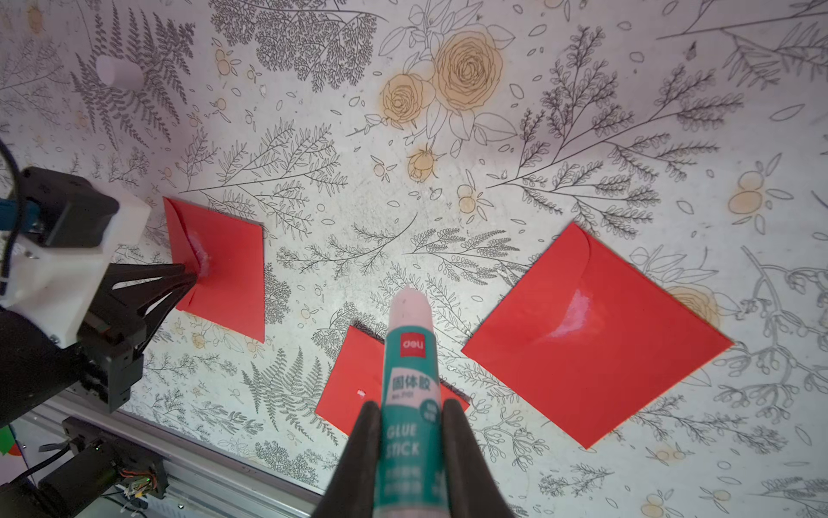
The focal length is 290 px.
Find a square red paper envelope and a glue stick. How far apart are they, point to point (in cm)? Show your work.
Square red paper envelope: at (588, 339), depth ≈ 18.9 cm
Glue stick: at (409, 488), depth ≈ 6.8 cm
Gap across the image ≈ 11.7 cm
Depth gap = 18.9 − 6.8 = 12.1 cm
Straight-line distance = √(gap across the image² + depth gap²) = √(11.7² + 12.1²) = 16.8 cm
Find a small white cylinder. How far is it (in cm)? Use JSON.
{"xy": [119, 72], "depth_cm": 22.8}
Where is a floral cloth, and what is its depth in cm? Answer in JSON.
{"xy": [415, 134], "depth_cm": 18.9}
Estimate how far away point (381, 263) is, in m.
0.222
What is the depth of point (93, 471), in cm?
40.0
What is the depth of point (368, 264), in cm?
22.6
